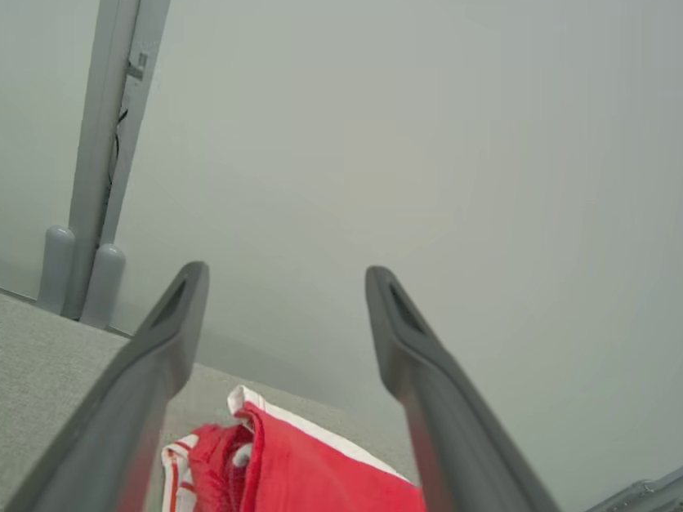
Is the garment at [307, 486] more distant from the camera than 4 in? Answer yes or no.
Yes
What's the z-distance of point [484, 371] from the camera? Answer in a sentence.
Point [484, 371] has a depth from the camera of 26.4 in.
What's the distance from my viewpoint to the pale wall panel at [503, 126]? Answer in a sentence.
The pale wall panel at [503, 126] is at a depth of 18.3 in.
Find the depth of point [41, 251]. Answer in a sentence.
From where the picture was taken, point [41, 251] is about 20.3 in away.
